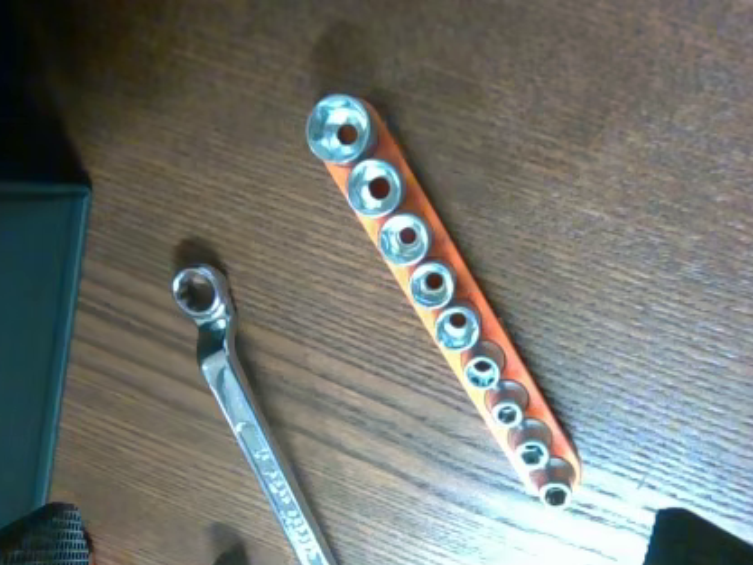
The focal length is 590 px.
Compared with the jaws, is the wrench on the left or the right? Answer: Left.
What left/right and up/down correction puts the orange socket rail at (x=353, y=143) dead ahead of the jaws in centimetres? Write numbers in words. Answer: Left by zero centimetres and up by five centimetres.
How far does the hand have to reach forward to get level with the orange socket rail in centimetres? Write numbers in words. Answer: Seven centimetres.
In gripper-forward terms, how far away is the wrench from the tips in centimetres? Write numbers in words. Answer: Nine centimetres.
